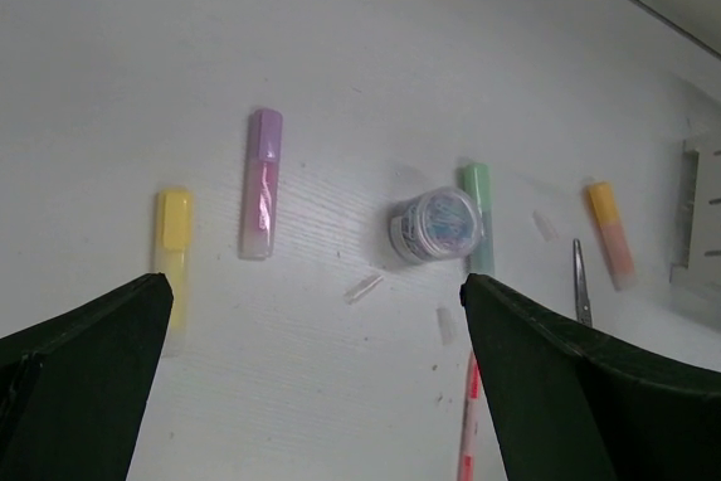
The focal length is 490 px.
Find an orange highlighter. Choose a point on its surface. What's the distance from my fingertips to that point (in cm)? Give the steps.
Where the fingertips would meet: pixel (316, 283), depth ≈ 14.9 cm
Orange highlighter: pixel (602, 197), depth ≈ 51.3 cm
Forward = object depth − fingertip depth = 51.3 − 14.9 = 36.4 cm
Right of the fingertips ≈ 28.5 cm
Down from the fingertips ≈ -5.1 cm
Total distance = √(forward² + right² + down²) = √(36.4² + 28.5² + (-5.1)²) = 46.5 cm
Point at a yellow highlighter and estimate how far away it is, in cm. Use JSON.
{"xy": [174, 209], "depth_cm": 35.0}
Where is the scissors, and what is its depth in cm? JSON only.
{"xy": [579, 273], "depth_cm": 50.4}
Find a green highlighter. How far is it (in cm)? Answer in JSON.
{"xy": [476, 173], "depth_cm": 45.5}
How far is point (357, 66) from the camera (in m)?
0.439
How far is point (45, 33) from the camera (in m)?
0.344
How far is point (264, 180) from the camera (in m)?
0.380
